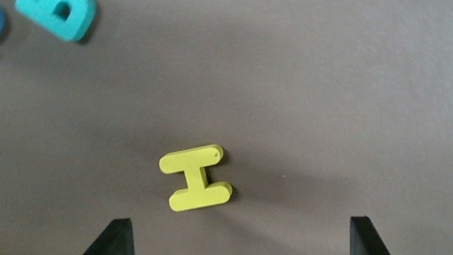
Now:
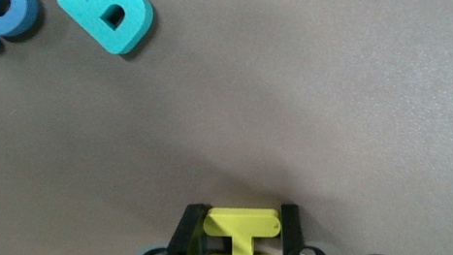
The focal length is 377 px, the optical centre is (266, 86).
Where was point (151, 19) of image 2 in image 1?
[95, 8]
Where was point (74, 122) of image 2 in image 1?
[49, 104]
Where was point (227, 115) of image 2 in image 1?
[169, 76]
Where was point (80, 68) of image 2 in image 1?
[46, 58]
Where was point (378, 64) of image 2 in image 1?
[282, 13]
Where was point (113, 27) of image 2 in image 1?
[64, 20]
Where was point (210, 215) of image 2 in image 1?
[164, 158]
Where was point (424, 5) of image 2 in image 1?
out of view
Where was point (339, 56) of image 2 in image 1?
[250, 12]
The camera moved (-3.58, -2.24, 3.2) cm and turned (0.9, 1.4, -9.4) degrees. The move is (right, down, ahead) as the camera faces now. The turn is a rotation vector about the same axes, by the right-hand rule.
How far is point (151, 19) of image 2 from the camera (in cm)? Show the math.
In image 1: (95, 8)
Lens distortion: small
With the camera's turn undone = (95, 8) rotated by (-0.9, -1.4, 9.4) degrees = (99, -14)
Parallax in x = 99 - 151 = -52 px
Pixels from centre = 99 - 266 = -167 px
Depth = (focal length · move right - pixels from centre · move ahead) / parallax = (377 · (-3.58) - (-167) · 3.2) / (-52) = (-1349.66 - (-534.4)) / (-52) = -815.26 / (-52) = 15.7 cm
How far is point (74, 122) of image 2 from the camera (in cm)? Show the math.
In image 1: (49, 104)
Lens distortion: small
With the camera's turn undone = (49, 104) rotated by (-0.9, -1.4, 9.4) degrees = (36, 73)
Parallax in y = 73 - 122 = -49 px
Pixels from centre = 73 - 86 = -13 px
Depth = (focal length · move down - pixels from centre · move ahead) / parallax = (377 · (-2.24) - (-13) · 3.2) / (-49) = (-844.48 - (-41.6)) / (-49) = -802.88 / (-49) = 16.4 cm
